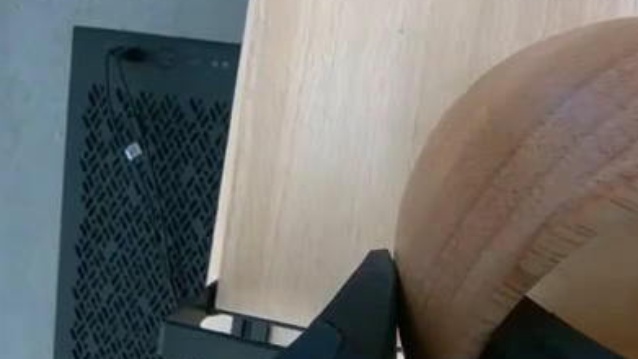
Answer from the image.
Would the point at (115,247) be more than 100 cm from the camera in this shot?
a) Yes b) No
b
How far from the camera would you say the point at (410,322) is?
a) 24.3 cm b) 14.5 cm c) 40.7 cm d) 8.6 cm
d
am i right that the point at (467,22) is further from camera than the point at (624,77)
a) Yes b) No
a
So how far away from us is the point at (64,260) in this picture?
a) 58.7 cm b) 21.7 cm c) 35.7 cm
a
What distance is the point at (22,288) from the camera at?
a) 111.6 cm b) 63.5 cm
a
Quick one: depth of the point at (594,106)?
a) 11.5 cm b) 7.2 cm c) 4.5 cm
b
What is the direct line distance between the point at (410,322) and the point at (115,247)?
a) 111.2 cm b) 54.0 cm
b
